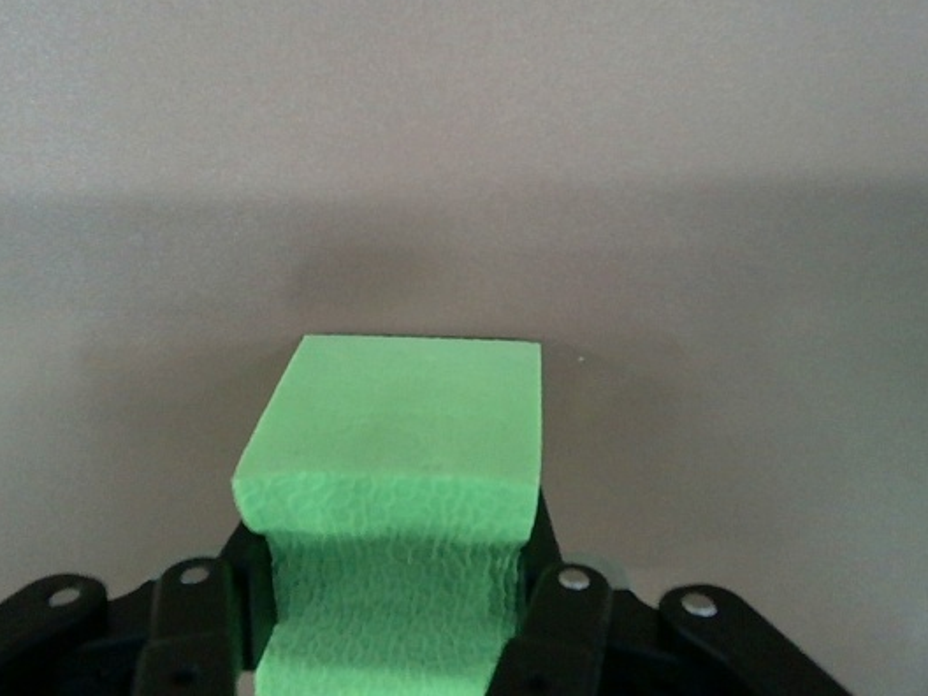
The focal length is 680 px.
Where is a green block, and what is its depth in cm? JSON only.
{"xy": [387, 477], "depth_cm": 12.7}
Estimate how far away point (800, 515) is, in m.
0.202
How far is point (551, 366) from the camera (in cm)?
18.3
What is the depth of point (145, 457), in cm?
19.1
